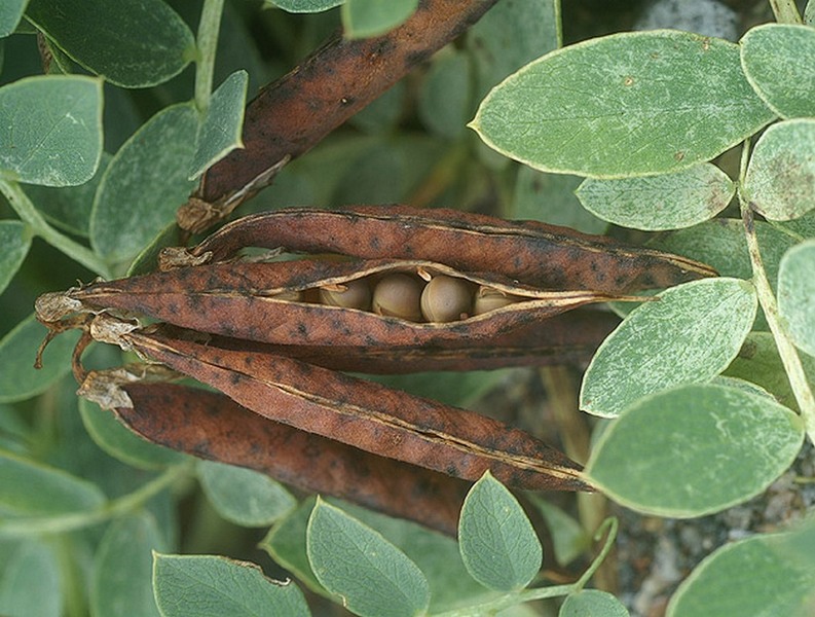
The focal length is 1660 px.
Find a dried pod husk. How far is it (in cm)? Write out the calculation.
Pixel: (306, 321)
Endpoints: (72, 296), (623, 296)
Apparent size = 623 − 72 = 551 px
Real size ≈ 5.1 cm
Distance = focal length × real size ÷ apparent size = 1660 × 5.1 ÷ 551 = 15.4 cm
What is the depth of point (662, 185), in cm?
15.4
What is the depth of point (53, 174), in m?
0.152
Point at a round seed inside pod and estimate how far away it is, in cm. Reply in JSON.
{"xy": [347, 294], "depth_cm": 15.8}
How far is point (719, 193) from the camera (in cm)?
15.2
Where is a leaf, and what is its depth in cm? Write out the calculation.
Pixel: (623, 106)
Endpoints: (471, 124), (754, 94)
Apparent size = √((754 − 471)² + (124 − 94)²) = 285 px
Real size ≈ 2.5 cm
Distance = focal length × real size ÷ apparent size = 1660 × 2.5 ÷ 285 = 14.6 cm
